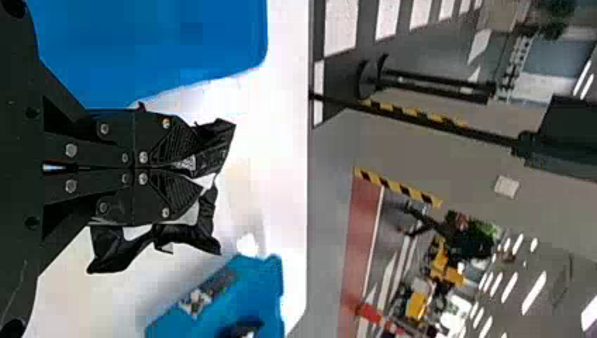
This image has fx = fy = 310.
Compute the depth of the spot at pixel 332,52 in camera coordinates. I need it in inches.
Around 76.5 in.

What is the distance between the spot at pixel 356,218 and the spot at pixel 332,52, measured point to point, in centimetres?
Around 194.2 cm.

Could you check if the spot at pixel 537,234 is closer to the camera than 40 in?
Nope.

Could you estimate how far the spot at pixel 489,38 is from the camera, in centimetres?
Around 663.3 cm.

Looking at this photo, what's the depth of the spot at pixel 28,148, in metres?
Around 0.086 m.

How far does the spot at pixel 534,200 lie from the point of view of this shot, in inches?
Around 78.4 in.

